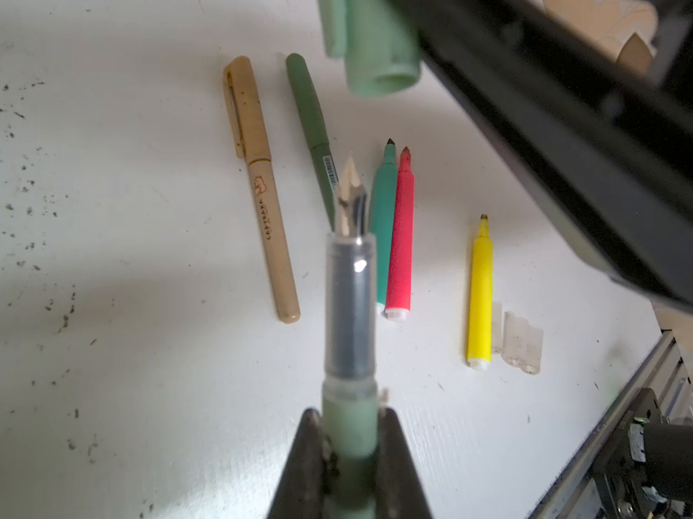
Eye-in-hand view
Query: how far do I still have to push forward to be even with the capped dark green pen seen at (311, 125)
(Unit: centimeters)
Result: 15.9 centimeters
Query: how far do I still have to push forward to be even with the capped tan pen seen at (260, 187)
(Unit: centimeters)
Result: 11.2 centimeters
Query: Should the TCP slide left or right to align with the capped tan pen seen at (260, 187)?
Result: Left
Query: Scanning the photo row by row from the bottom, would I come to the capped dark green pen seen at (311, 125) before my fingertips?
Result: No
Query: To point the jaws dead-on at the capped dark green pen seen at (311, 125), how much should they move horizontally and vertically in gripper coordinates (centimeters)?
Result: Left: 2.3 centimeters; up: 3.8 centimeters
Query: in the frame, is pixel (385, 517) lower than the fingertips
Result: Yes
